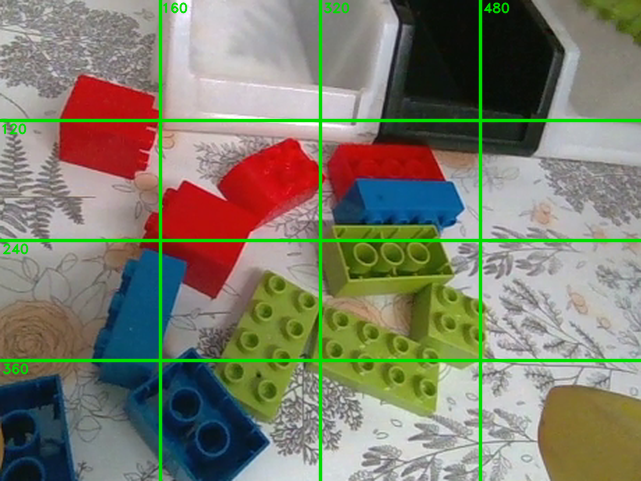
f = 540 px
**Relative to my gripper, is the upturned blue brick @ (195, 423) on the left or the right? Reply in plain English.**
Left.

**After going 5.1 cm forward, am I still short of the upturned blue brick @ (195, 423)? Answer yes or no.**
yes

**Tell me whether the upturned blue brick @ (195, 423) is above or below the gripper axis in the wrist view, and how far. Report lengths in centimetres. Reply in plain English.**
Shift 9.0 cm down to line up.

